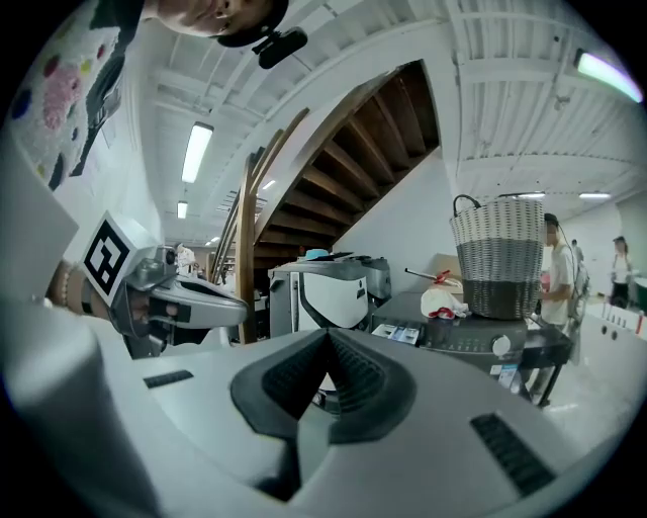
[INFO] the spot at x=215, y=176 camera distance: 2.02 metres
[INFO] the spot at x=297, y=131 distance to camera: 1.18 metres
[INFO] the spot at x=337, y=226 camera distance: 2.28 metres
